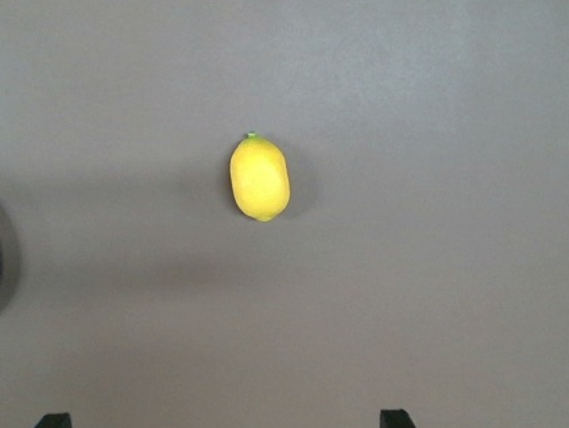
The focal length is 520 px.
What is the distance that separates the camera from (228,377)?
0.622 metres

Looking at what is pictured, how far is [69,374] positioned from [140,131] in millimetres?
308

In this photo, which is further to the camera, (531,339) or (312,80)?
(531,339)

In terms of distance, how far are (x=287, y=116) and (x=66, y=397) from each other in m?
0.431

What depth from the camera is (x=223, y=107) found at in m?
0.564

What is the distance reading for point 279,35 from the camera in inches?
21.71

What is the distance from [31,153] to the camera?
22.33 inches

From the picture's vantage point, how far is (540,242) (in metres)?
0.599

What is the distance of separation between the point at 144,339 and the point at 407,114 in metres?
0.396

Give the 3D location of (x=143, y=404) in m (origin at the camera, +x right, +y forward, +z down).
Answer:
(-0.173, 0.626, 0.234)

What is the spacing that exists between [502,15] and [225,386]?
1.689 feet

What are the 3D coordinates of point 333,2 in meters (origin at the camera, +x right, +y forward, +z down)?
(0.050, 0.546, -0.219)

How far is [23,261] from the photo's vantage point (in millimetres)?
589

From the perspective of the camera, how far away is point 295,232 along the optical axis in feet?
1.941

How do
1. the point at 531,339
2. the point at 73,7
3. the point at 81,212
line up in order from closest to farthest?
the point at 73,7, the point at 81,212, the point at 531,339

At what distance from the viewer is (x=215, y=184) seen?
0.579m

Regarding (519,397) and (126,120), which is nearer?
(126,120)

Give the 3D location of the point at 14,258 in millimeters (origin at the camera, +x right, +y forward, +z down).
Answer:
(-314, 588, 52)

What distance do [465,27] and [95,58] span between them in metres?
0.392

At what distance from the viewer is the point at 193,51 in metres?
0.552

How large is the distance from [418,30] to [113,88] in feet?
1.076

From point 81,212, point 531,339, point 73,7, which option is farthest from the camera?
point 531,339

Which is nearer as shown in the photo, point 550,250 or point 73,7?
point 73,7
